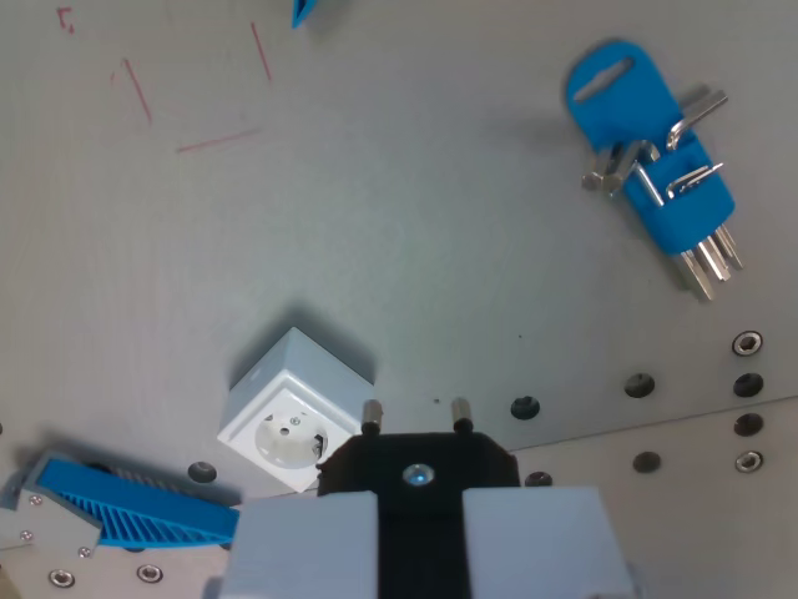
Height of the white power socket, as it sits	2 in
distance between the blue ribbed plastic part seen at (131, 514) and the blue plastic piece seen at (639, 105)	15 in
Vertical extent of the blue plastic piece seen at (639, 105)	1 in
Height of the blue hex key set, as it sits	2 in
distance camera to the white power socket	16 in
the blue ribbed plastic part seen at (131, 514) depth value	18 in
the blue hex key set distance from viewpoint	15 in
